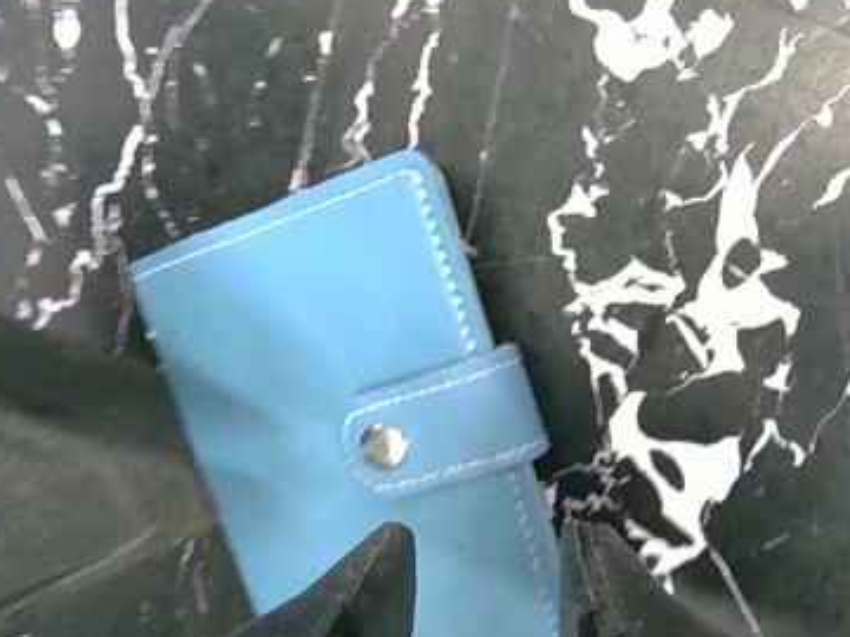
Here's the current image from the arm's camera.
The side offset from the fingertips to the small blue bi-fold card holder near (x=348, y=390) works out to 28 mm to the left.
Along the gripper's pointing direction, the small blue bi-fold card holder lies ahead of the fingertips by 42 mm.
